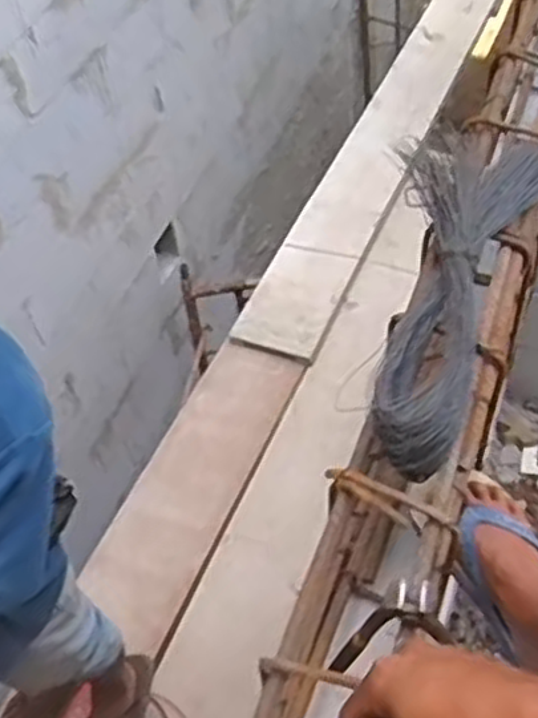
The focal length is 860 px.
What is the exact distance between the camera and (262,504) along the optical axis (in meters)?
2.445

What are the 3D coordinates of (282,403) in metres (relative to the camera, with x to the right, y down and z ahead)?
(0.050, 0.137, 2.680)

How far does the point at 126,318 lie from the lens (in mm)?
2914

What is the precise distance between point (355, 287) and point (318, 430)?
1.840 ft

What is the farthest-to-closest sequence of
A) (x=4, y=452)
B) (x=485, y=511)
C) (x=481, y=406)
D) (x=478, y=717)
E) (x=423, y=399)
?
(x=4, y=452) > (x=485, y=511) > (x=481, y=406) > (x=423, y=399) > (x=478, y=717)

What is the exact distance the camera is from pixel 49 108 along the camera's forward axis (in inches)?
88.00

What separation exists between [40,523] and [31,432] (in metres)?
0.114

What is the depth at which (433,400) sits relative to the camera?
0.638 m

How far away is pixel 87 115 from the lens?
238.6cm

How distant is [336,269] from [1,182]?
1.119 metres

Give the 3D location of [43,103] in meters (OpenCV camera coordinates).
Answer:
(-0.541, -0.629, 2.204)

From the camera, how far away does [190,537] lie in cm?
246.4

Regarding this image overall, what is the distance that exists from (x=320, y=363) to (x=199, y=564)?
0.748 meters

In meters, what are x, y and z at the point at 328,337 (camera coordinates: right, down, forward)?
(0.203, -0.072, 2.811)

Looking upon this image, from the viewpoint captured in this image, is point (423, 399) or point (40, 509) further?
point (40, 509)

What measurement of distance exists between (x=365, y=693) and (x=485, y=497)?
374mm

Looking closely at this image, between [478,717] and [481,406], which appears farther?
[481,406]

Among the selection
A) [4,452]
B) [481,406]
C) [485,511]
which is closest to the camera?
[481,406]

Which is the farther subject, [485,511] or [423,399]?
[485,511]

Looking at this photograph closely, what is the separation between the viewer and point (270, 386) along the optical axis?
2.728m

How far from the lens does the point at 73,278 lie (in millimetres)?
2568

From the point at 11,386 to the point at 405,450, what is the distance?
456mm

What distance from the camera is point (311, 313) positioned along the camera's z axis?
2796mm
